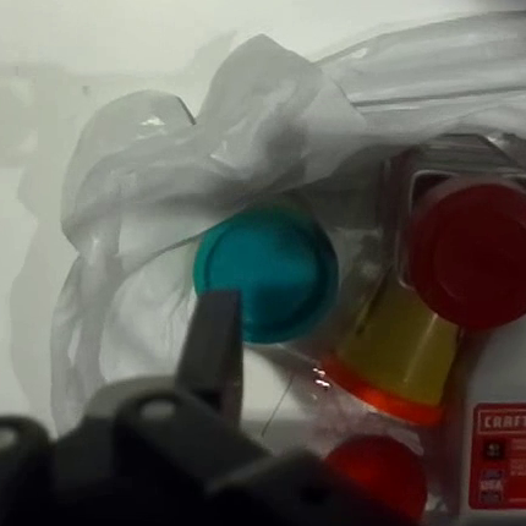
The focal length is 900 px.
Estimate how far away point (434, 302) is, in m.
0.285
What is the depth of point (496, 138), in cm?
34.9
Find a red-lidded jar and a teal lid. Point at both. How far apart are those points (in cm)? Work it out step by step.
Red-lidded jar: pixel (483, 255), depth ≈ 28.1 cm
Teal lid: pixel (266, 274), depth ≈ 31.3 cm
Difference across the image ≈ 7.0 cm
Depth difference = 31.3 - 28.1 = 3.2 cm
Straight-line distance = √(difference across the image² + depth difference²) = √(7.0² + 3.2²) = 7.7 cm
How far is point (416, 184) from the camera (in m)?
0.307
